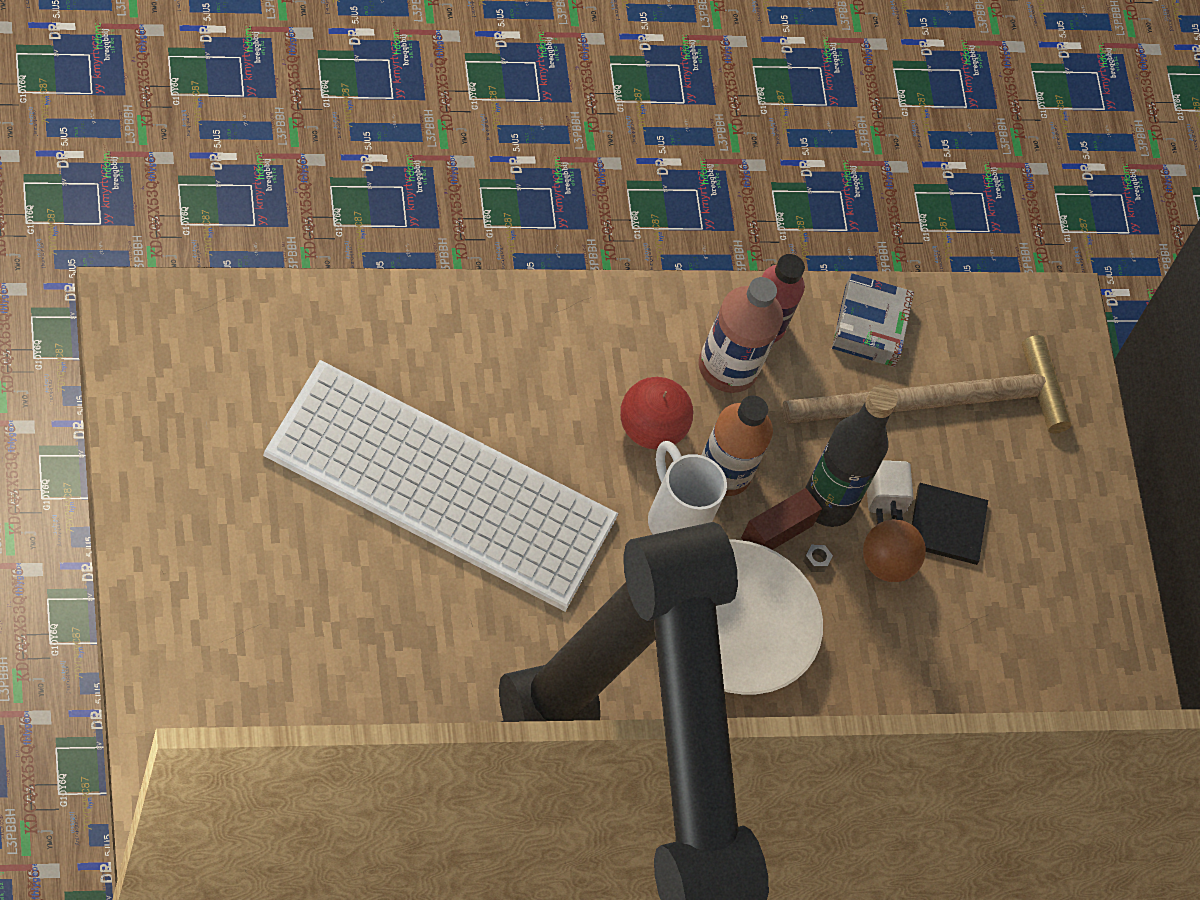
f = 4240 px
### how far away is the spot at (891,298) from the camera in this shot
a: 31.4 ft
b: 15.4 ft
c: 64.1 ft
b

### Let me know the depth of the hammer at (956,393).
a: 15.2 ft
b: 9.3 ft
a

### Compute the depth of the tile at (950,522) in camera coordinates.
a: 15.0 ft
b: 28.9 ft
a

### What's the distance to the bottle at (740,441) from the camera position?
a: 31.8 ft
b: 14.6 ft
b

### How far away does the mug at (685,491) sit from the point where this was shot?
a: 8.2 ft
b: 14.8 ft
b

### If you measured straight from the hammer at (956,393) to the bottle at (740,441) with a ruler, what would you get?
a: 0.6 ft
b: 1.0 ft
b

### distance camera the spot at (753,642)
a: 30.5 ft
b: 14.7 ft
b

